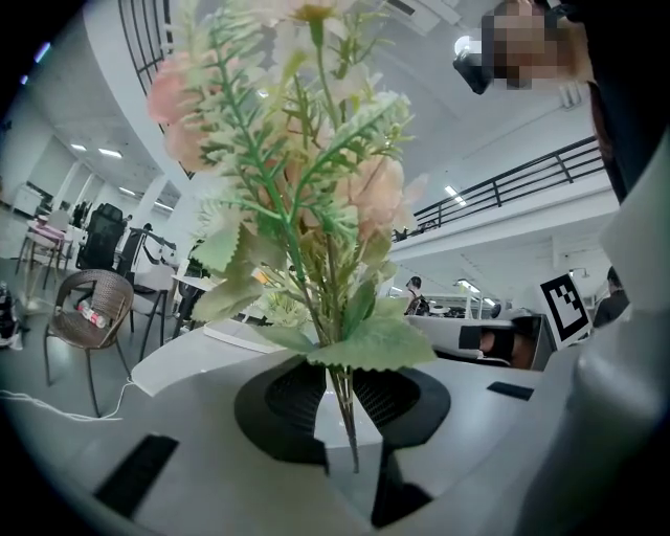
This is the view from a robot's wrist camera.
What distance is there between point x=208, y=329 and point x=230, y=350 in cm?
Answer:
approx 11.5 cm
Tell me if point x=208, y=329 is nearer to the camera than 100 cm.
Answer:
yes
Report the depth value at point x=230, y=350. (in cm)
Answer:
Close to 42.4 cm.
